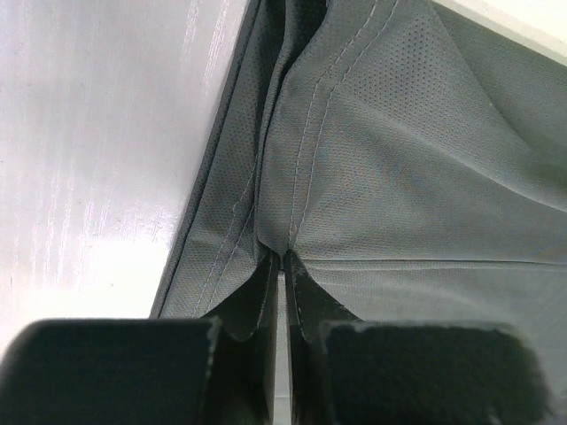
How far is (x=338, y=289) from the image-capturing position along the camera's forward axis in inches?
6.65

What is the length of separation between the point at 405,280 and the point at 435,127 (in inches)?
3.22

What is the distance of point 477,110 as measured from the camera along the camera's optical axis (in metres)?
0.130

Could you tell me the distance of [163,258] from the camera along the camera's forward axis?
142 millimetres

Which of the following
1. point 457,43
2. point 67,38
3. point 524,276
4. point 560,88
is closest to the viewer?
point 67,38

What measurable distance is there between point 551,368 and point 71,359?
1.165ft

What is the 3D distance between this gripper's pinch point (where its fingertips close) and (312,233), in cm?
1.7

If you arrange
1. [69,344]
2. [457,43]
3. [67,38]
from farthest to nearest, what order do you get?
[457,43], [67,38], [69,344]

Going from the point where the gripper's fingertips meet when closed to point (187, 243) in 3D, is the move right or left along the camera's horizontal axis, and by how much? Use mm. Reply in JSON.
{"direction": "left", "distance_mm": 37}

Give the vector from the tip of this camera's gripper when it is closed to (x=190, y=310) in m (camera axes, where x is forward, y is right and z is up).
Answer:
(0.008, -0.041, -0.026)

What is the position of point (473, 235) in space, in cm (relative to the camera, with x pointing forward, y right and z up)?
(17.3, 9.6, -1.0)

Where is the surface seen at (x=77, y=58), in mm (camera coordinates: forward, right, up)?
(94, -57, 44)

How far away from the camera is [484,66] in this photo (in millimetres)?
123

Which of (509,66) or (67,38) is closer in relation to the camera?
(67,38)

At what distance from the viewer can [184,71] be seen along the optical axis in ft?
0.337

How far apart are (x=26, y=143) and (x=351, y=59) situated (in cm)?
10.5

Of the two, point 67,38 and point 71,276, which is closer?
point 67,38

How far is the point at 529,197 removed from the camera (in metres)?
0.162

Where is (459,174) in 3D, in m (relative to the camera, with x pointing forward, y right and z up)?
(0.148, 0.076, 0.018)

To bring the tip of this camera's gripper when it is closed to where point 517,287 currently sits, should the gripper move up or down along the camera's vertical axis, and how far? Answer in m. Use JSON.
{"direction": "down", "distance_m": 0.025}

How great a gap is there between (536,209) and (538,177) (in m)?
0.023

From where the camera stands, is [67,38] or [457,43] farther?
[457,43]

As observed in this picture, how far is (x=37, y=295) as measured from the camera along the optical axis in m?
0.138

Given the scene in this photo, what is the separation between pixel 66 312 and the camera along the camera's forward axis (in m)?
0.147

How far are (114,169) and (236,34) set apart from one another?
5.9 cm

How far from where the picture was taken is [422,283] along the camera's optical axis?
182 mm
